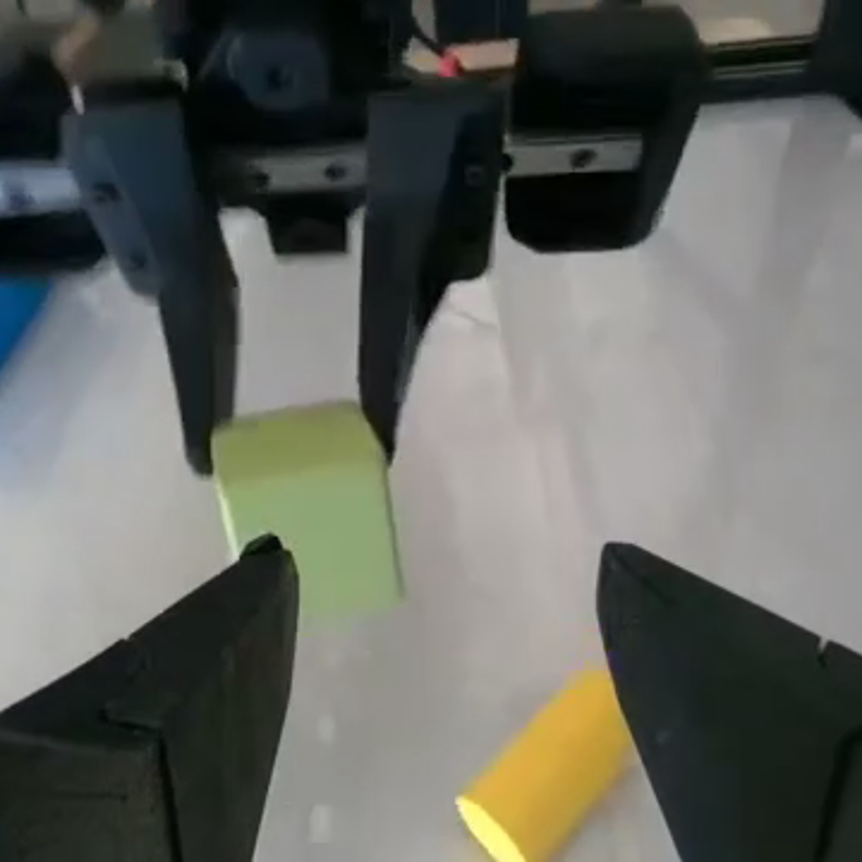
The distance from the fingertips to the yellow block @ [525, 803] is 14.7 centimeters.
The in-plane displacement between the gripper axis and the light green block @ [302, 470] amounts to 2.4 centimeters to the left and 0.3 centimeters up.
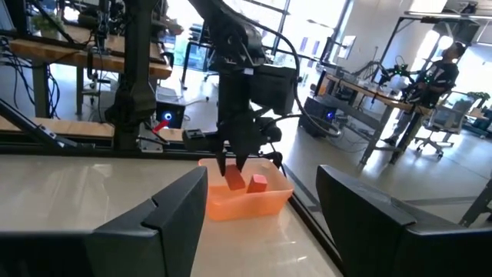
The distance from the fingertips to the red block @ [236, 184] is 40.7 centimeters.
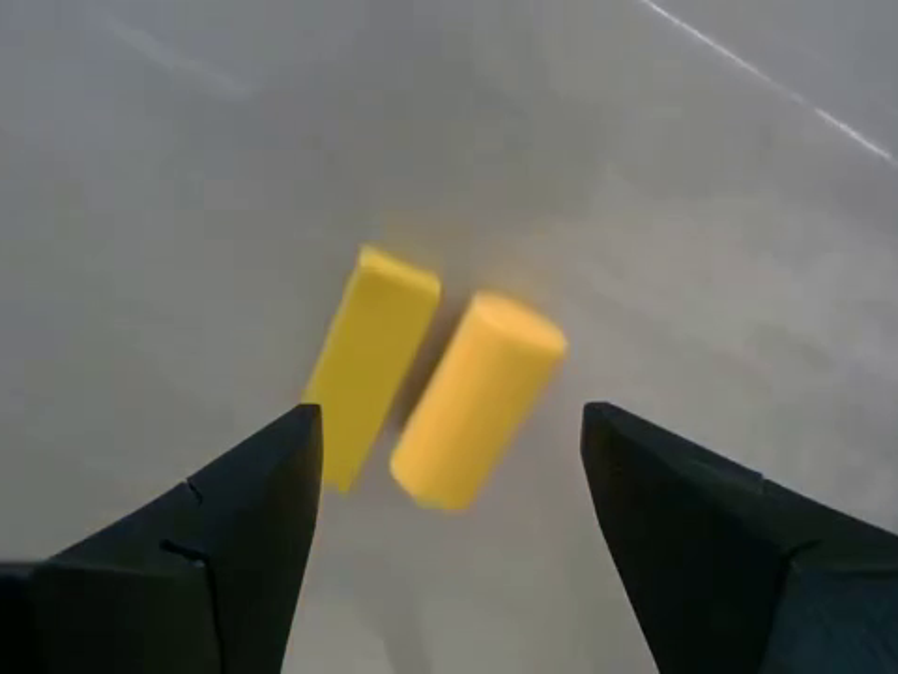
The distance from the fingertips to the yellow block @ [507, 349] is 6.0 centimeters.
